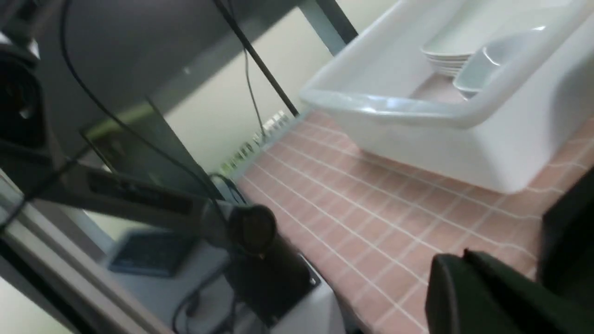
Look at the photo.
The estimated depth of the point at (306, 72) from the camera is 106 cm.
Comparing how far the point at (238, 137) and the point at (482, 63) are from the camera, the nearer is the point at (482, 63).
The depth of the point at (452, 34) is 77 cm.
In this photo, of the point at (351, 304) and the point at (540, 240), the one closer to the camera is the point at (540, 240).
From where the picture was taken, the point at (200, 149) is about 100 cm away.
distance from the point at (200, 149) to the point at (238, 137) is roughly 10 cm
